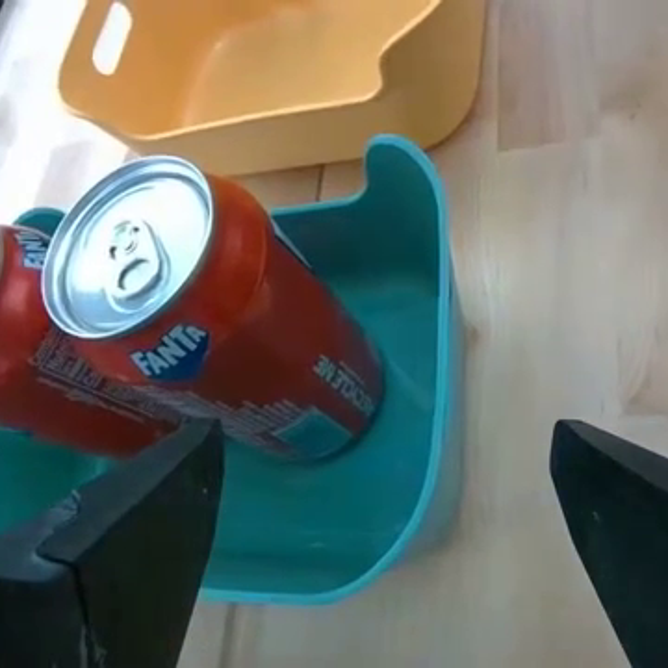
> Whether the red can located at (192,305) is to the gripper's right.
Nope.
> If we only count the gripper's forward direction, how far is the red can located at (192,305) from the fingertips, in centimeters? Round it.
Projected onto the approach axis, the distance from the fingertips to the red can located at (192,305) comes to 4cm.
